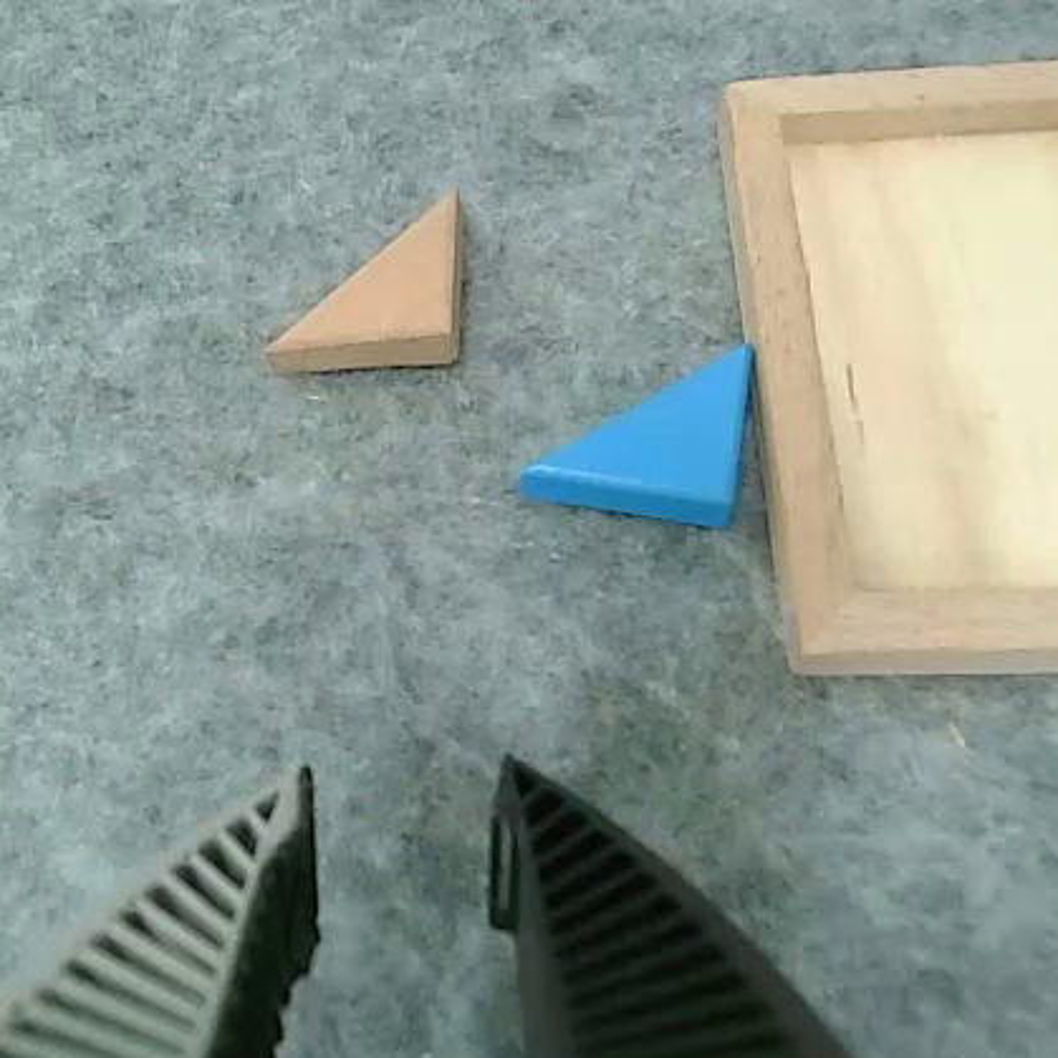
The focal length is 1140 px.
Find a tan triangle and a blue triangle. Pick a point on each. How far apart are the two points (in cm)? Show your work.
Tan triangle: pixel (392, 309), depth ≈ 20.4 cm
Blue triangle: pixel (665, 453), depth ≈ 18.7 cm
Gap in the image plane ≈ 5.3 cm
Depth gap = 20.4 − 18.7 = 1.7 cm
Distance = √(gap in the image plane² + depth gap²) = √(5.3² + 1.7²) = 5.6 cm
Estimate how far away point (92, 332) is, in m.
0.220
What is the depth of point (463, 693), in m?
0.181
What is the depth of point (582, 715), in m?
0.177
